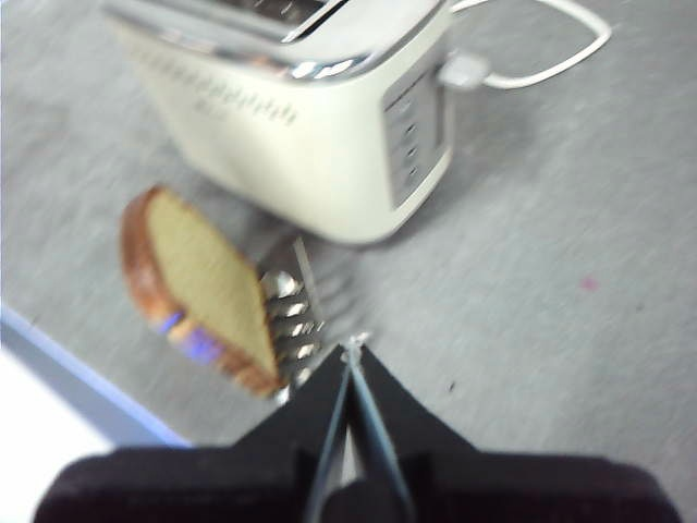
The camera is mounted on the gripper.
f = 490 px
In this image, the depth of the spot at pixel 167,437 is roughly 14 inches.
Measured from the camera, the closer of the spot at pixel 383,318 and the spot at pixel 532,74 is the spot at pixel 383,318.
Relative to the camera, the spot at pixel 278,320 is deeper than the spot at pixel 513,484 by 13 inches.
